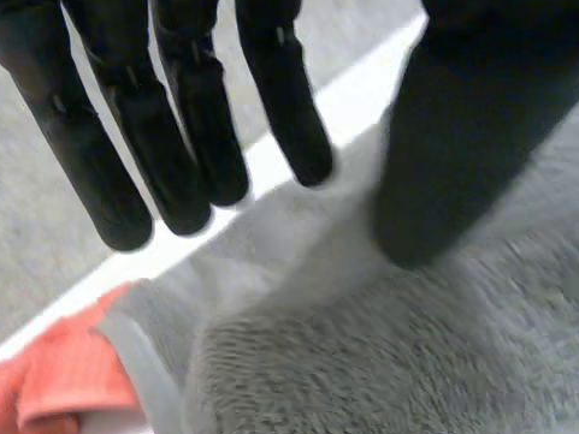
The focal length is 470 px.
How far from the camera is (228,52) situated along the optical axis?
0.718m

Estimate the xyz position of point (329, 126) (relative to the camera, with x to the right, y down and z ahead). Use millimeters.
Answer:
(46, -107, 573)

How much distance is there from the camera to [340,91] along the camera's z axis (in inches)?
28.55

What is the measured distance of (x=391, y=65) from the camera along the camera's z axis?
26.90 inches

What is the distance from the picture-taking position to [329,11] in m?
0.816

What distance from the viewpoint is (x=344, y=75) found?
830mm

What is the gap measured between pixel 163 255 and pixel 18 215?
21.8cm

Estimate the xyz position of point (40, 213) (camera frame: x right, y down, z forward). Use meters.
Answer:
(-0.318, -0.005, 0.582)

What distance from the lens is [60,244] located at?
596mm

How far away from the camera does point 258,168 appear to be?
0.591m

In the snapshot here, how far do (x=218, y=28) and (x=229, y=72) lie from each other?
0.212 feet

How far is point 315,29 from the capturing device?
80.4 centimetres

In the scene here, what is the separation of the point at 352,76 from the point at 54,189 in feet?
1.591

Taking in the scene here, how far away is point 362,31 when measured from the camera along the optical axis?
85.7cm

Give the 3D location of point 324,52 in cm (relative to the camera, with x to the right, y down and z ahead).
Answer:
(5.7, -27.6, 81.5)
